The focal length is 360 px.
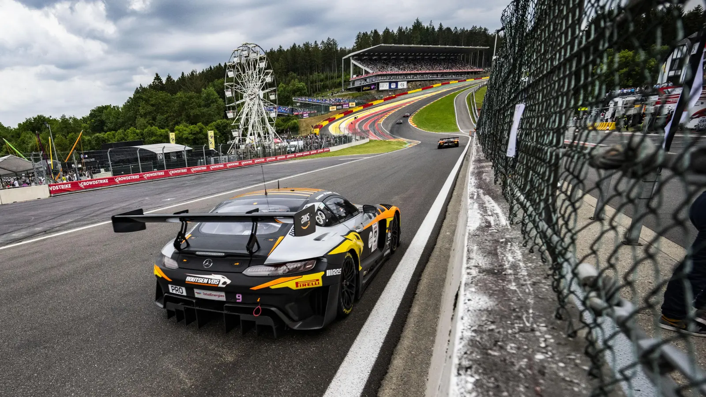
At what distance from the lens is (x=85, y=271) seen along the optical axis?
4.59m

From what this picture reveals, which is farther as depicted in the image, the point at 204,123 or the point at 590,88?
the point at 204,123

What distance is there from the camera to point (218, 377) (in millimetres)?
2514

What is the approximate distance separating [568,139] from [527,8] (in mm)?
2611

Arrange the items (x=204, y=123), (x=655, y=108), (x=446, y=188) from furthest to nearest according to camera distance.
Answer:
(x=204, y=123) > (x=446, y=188) > (x=655, y=108)

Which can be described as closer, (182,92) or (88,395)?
(88,395)

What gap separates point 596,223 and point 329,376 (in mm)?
4808

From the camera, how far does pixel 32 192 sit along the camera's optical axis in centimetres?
1326

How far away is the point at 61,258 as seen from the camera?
5.18 metres

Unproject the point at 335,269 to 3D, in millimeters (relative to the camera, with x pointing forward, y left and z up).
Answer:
(3043, 149, -604)

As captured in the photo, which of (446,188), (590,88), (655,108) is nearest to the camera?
(655,108)

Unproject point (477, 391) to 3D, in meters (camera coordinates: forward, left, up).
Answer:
(1.38, -0.48, -0.75)

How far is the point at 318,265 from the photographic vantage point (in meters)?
2.95

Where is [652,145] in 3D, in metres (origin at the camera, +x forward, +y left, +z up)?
(1.03, -0.87, 0.15)

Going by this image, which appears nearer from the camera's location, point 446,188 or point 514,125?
point 514,125

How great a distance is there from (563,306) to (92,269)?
208 inches

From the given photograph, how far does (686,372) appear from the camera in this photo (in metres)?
0.87

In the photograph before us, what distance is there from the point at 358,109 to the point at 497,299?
75.0 metres

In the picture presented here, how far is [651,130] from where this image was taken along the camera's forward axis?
3.20ft

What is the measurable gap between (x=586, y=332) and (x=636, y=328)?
0.51 metres

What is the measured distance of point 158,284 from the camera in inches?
125

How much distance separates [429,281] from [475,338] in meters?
2.39

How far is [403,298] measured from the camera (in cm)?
361
